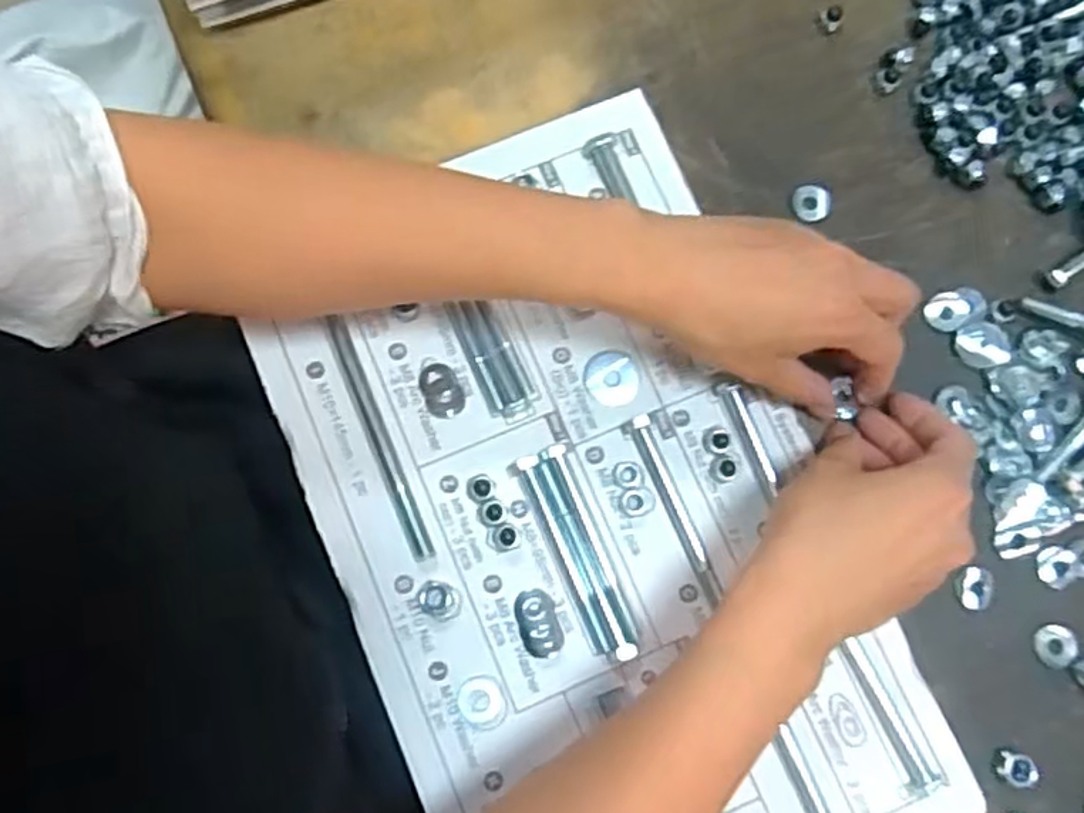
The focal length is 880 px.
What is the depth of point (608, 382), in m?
0.44
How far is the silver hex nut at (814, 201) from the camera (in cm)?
46.4
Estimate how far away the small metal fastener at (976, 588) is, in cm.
42.8
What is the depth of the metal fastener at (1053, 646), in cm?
42.2
